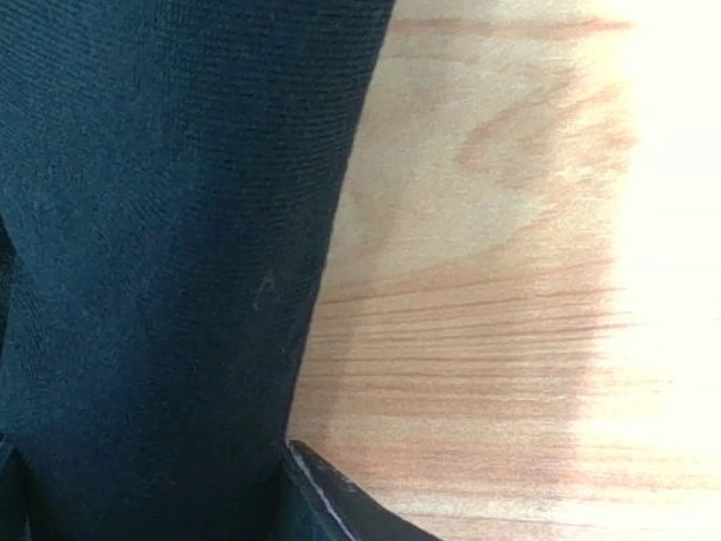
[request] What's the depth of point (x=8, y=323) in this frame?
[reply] 13.4cm
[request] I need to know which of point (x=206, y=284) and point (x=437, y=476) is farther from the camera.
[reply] point (x=437, y=476)
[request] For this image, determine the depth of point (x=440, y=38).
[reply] 12.7cm
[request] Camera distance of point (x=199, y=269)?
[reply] 11.8cm
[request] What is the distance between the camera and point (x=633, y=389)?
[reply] 13.8cm
